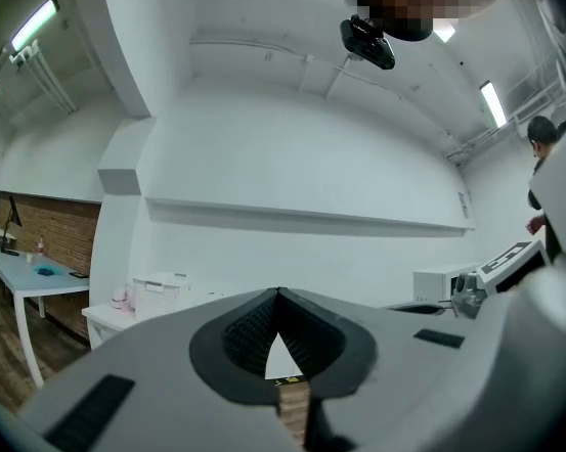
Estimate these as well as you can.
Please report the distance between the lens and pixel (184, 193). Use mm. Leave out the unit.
956
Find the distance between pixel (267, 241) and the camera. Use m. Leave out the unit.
1.200
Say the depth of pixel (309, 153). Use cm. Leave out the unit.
127.9
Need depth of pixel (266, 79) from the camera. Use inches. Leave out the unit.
53.3
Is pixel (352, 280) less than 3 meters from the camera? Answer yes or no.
Yes
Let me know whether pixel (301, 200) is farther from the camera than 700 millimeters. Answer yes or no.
Yes
